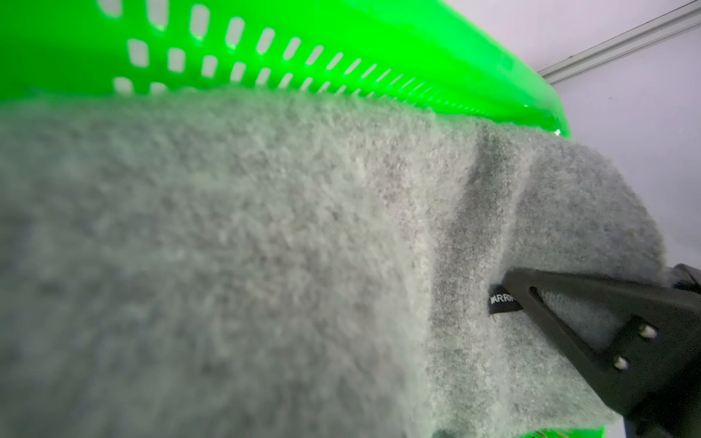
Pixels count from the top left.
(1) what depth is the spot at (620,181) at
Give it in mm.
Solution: 169 mm, roughly.
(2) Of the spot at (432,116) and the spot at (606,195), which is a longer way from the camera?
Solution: Looks like the spot at (606,195).
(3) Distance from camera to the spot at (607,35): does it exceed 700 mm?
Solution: No
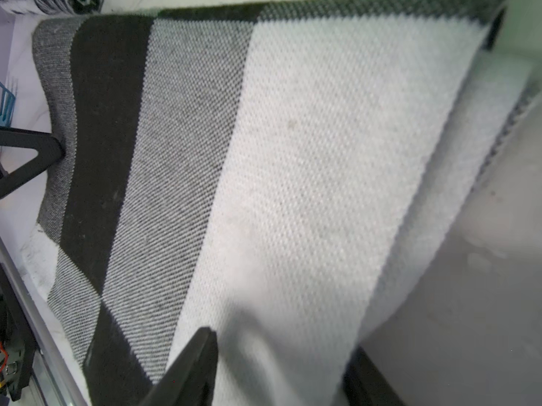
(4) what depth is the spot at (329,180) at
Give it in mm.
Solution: 79 mm, roughly.
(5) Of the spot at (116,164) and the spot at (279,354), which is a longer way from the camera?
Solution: Looks like the spot at (116,164).
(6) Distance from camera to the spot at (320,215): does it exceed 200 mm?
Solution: No
